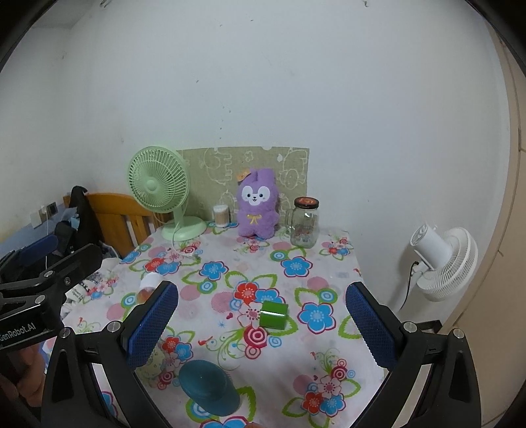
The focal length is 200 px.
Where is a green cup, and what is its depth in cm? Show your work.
Pixel: (273, 315)
Endpoints: (259, 313), (288, 317)
Size in the image = sqrt((288 - 259)^2 + (317 - 313)^2) = 29 px
Actual size ≈ 5.1 cm
Depth = focal length * actual size / size in the image = 200 * 5.1 / 29 = 35.2 cm
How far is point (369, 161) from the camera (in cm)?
59.2
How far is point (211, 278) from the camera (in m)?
0.49
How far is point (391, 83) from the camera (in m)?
0.45
